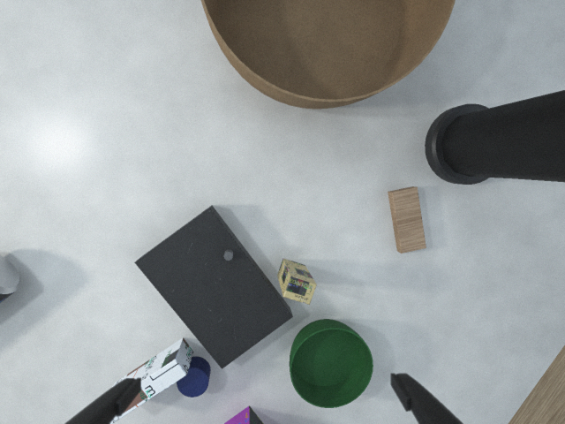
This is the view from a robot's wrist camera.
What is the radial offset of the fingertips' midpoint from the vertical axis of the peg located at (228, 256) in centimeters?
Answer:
Approximately 2.7 cm
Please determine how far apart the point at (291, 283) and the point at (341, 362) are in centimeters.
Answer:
Approximately 15.6 cm
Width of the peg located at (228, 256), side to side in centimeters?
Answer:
Approximately 0.9 cm
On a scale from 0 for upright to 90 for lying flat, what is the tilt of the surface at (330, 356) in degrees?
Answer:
Approximately 90°
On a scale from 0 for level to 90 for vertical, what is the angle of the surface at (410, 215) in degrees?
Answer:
Approximately 0°
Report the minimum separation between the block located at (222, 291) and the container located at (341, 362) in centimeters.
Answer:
Approximately 2.4 cm
